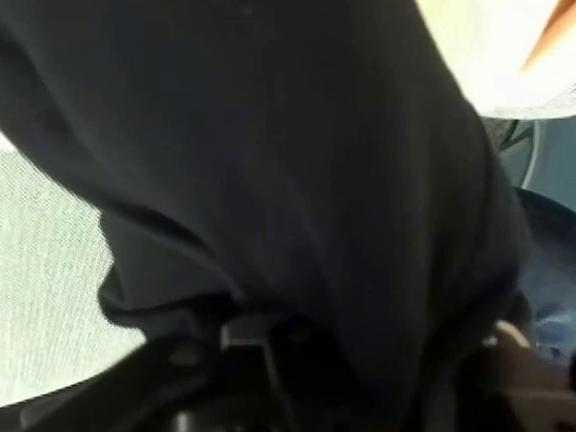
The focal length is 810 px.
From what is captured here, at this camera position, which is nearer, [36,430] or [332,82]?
[36,430]

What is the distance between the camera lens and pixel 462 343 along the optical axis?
0.13m

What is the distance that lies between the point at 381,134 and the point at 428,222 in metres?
0.01

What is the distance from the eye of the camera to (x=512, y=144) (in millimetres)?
1468

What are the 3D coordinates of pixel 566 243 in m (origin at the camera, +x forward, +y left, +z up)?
(0.805, -0.263, -0.026)

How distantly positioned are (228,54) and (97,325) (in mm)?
618

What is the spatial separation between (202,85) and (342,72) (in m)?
0.02

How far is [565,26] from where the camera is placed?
0.23 metres

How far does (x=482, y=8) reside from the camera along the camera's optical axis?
0.675ft

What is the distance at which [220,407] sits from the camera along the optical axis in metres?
0.12

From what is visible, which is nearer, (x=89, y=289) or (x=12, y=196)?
(x=12, y=196)

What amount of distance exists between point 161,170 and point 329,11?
0.123 ft

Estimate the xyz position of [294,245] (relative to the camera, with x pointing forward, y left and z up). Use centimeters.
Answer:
(12.7, -0.1, -0.5)

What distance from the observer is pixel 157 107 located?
13.2 cm

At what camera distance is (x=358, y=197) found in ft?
0.40

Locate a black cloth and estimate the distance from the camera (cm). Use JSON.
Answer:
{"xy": [207, 24], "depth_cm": 12.7}

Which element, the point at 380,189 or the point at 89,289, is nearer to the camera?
the point at 380,189

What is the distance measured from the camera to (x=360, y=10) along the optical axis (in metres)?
0.13
